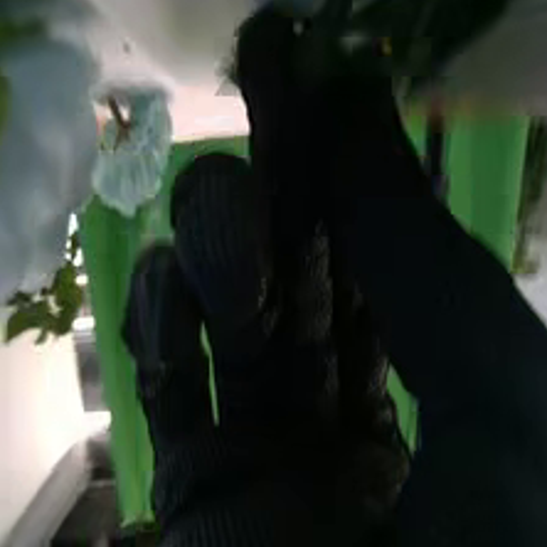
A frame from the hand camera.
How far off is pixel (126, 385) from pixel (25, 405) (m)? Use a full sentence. The direct distance between pixel (25, 405) and pixel (126, 385) works out to 2.37 m.
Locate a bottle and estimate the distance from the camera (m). I can't spot any bottle.
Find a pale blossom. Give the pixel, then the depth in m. (131, 151), 0.13 m
